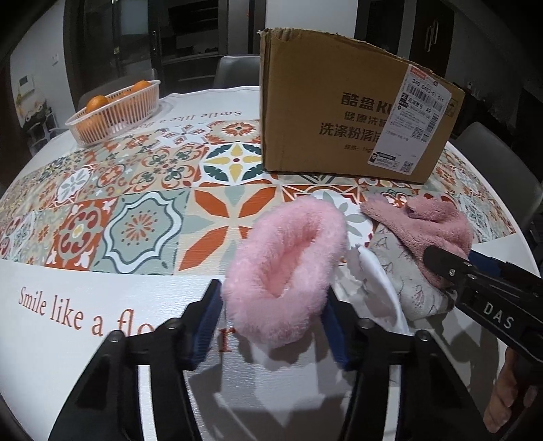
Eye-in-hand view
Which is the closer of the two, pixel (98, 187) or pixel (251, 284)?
Pixel (251, 284)
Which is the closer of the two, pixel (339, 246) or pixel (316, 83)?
Pixel (339, 246)
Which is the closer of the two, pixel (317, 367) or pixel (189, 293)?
Pixel (317, 367)
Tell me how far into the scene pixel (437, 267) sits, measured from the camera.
~0.106 metres
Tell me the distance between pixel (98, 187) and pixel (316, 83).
~0.279 metres
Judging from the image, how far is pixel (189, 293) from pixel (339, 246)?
~0.101 metres
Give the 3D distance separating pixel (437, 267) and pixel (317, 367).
~0.103 metres
